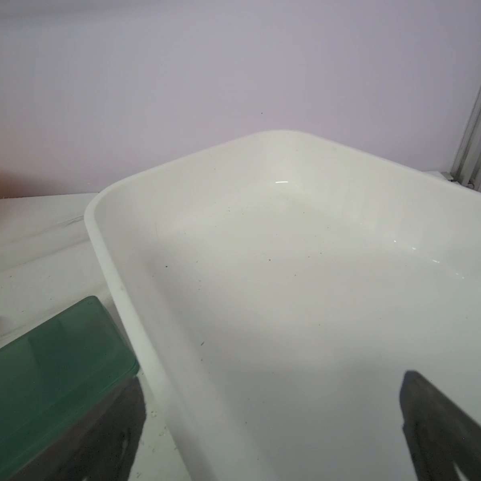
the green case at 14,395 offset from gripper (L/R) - 0.170 meters to the left
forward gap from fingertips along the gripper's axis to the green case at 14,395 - 0.052 meters
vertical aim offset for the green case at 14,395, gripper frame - 0.081 meters down
